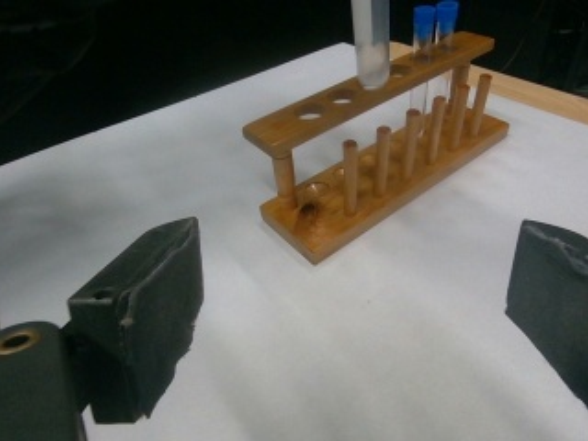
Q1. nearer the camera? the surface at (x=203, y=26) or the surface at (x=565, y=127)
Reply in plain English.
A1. The surface at (x=565, y=127), I think.

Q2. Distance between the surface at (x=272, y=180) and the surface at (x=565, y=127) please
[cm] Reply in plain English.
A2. 28.9 cm

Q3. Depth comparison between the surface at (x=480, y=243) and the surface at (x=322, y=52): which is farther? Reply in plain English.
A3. The surface at (x=322, y=52) is more distant.

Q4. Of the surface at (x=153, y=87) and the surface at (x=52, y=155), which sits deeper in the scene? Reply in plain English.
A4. The surface at (x=153, y=87) is more distant.

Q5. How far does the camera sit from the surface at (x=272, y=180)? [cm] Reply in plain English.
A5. It's about 36.1 cm away.

